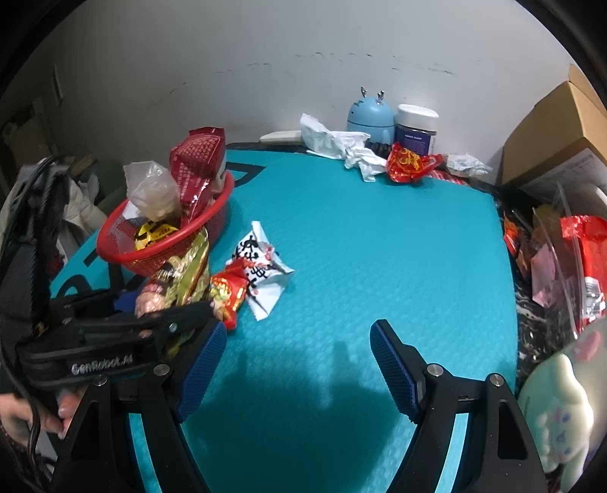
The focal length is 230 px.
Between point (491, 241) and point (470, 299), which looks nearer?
point (470, 299)

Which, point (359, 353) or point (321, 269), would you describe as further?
point (321, 269)

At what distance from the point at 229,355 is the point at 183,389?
104 millimetres

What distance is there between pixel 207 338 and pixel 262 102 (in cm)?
50.6

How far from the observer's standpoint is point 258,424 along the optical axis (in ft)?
0.408

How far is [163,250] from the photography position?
171 millimetres

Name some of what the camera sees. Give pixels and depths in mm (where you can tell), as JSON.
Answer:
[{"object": "blue gadget", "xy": [370, 117], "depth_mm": 303}, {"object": "white packet", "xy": [261, 273], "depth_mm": 179}, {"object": "plush toy", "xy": [553, 409]}, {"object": "jar", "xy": [415, 125], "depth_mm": 283}, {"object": "red wrapper", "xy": [410, 163], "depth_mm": 275}]

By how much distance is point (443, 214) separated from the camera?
23.7 centimetres

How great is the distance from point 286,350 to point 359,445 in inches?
3.38

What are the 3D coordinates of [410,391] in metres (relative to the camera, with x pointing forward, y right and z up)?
(0.064, 0.038, -0.045)

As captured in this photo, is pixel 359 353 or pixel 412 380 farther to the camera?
pixel 359 353

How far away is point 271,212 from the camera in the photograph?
275 mm

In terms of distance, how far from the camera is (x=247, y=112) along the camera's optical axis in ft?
1.507

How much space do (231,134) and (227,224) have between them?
39.0cm

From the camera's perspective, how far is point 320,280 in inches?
7.86

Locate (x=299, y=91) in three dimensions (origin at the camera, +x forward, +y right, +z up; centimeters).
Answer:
(37.9, 0.2, 33.4)

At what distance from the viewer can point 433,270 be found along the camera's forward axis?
0.187 metres

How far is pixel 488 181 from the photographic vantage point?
292 mm
